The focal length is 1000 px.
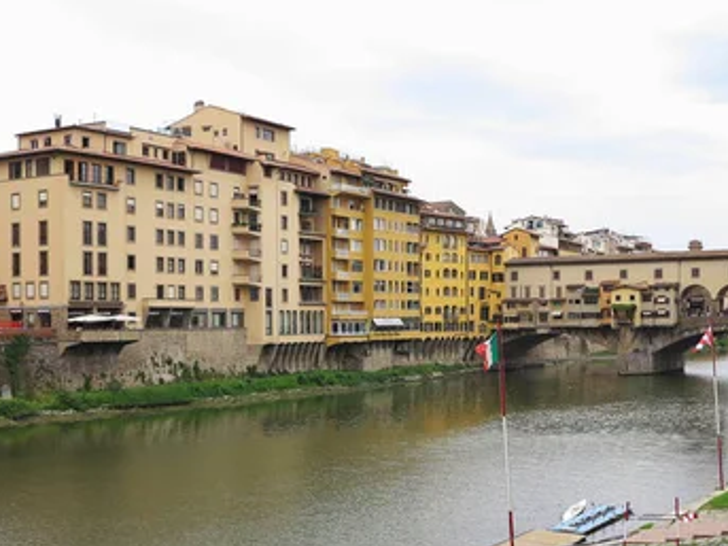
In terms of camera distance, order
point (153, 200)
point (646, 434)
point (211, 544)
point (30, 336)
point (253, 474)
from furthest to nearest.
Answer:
point (153, 200)
point (30, 336)
point (646, 434)
point (253, 474)
point (211, 544)

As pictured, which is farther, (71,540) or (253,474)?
(253,474)

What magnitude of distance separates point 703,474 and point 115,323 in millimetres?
44129

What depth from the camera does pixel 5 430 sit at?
5619 cm

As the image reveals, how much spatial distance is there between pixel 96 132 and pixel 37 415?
77.1 feet

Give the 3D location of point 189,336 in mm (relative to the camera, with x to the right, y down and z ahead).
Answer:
(-13354, 4910, 76668)

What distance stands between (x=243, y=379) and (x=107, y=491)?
1587 inches

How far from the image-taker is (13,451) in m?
48.7

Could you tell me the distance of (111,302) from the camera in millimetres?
71966

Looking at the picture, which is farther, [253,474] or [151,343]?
[151,343]

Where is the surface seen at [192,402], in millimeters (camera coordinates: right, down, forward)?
(-12161, 9168, 70377)

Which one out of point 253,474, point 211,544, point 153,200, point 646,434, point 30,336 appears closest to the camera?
point 211,544

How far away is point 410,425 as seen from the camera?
59.9 meters

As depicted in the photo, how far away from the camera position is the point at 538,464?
44467 millimetres

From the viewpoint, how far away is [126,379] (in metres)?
70.6

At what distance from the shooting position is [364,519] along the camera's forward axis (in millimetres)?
32665

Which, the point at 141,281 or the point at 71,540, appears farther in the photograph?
the point at 141,281

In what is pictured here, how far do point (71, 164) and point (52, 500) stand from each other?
37.9 metres

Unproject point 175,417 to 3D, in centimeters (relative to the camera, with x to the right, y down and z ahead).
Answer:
(-1229, 940, 6466)

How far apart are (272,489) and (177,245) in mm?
42553

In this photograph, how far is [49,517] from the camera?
111ft

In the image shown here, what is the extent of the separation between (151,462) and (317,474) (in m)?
8.92

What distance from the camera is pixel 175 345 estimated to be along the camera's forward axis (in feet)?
247
